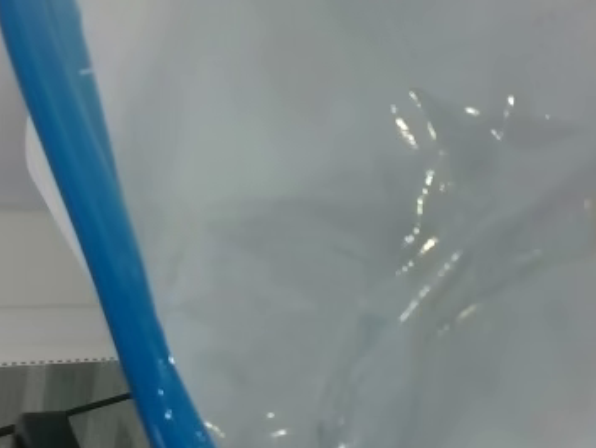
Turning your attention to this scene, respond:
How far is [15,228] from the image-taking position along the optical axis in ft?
5.153

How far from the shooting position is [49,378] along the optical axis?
13.819 feet

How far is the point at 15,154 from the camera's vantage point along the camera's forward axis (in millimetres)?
1002

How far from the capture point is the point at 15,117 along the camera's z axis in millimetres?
971
